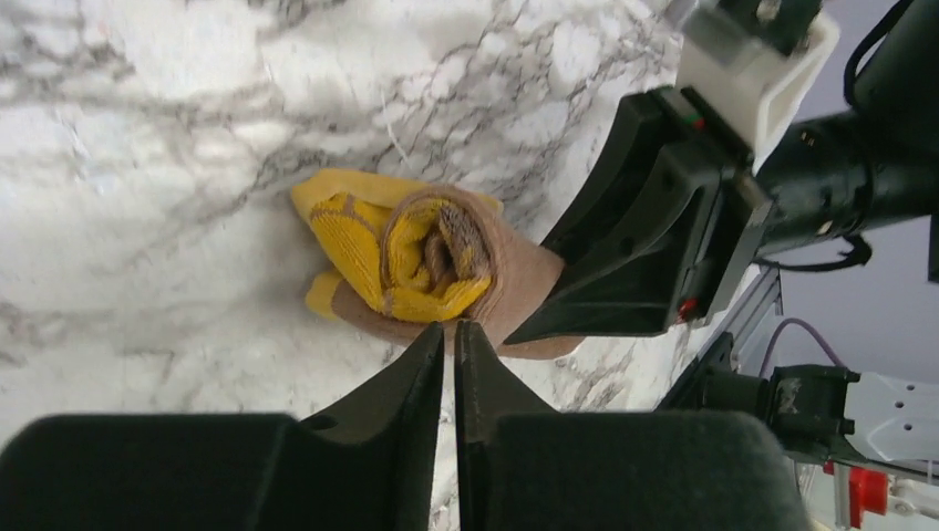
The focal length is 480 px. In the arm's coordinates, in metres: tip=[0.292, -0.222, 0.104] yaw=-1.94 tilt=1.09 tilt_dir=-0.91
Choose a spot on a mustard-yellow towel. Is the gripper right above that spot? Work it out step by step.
Mustard-yellow towel: at (412, 264)
Spot straight below the gripper: (372, 320)
Offset right in the image ≈ 0.011 m
Offset up in the image ≈ 0.020 m
Image right, in the arm's axes = (cos(yaw), sin(yaw)) = (cos(-1.94), sin(-1.94)) = (-0.361, -0.933)
Image up, in the arm's axes = (-sin(yaw), cos(yaw)) = (0.933, -0.361)
Move = offset right × image right + offset up × image up = 0.011 × (-0.361, -0.933) + 0.020 × (0.933, -0.361) = (0.015, -0.017) m
New position = tip + move = (0.292, -0.222) + (0.015, -0.017) = (0.307, -0.239) m
Distance to move = √(0.015² + (-0.017)²) = 0.023 m
Lined up (within 0.02 m)? 0.023 ≥ 0.02, so no
